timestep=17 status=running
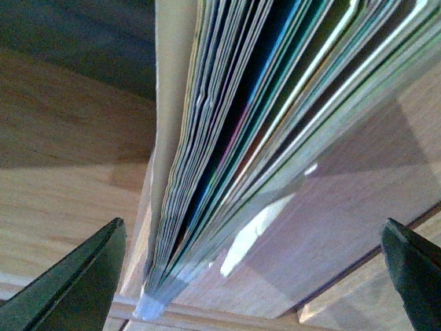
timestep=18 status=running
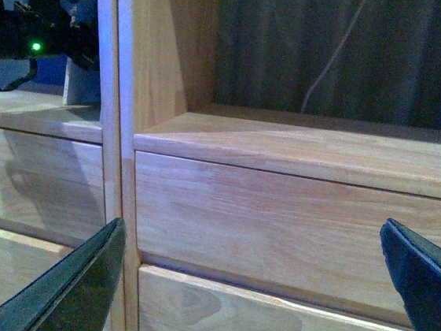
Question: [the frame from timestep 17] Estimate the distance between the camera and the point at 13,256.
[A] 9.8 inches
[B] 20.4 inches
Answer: A

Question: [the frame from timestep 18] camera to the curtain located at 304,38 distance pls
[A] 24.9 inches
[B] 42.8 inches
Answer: A

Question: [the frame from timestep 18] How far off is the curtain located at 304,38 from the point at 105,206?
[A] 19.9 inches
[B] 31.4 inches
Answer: A

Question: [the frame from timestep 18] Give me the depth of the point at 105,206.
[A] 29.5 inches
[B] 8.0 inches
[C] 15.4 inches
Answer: C

